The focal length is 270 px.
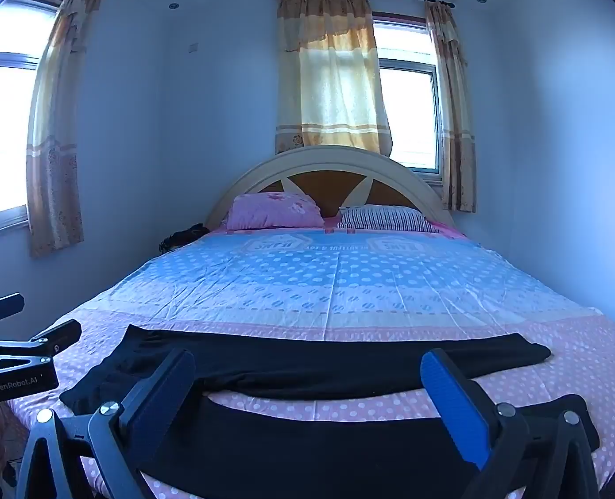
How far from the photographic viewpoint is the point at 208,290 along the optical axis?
2.505ft

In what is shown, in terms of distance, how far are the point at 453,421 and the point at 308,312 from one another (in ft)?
1.860

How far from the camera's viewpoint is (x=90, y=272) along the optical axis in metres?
1.312

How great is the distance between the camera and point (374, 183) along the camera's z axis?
1.903 metres

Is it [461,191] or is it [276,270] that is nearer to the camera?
[276,270]

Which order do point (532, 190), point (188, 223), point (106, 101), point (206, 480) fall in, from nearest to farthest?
1. point (206, 480)
2. point (106, 101)
3. point (532, 190)
4. point (188, 223)

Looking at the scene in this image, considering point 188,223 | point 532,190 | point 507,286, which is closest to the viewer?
point 507,286

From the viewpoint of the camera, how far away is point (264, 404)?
1.114 ft

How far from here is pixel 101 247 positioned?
1.422m

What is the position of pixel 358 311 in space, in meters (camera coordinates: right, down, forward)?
(0.122, 0.146, 0.629)

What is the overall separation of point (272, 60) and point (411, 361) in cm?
226.1

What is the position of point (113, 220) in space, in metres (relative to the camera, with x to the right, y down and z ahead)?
(-1.347, -0.235, 1.543)

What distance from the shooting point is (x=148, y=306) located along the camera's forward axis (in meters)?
0.648

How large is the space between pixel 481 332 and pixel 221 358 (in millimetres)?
538

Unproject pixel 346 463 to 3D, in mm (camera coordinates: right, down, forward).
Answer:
(44, 237, 233)

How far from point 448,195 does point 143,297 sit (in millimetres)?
1999

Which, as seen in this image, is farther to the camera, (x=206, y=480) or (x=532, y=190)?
(x=532, y=190)

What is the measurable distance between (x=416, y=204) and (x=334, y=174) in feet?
2.092

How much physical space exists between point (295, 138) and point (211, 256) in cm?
122.3

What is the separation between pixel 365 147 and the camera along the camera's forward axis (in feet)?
6.327

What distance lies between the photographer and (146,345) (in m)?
0.444

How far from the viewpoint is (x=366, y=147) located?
1.925 m

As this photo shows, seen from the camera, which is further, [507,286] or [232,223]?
[232,223]
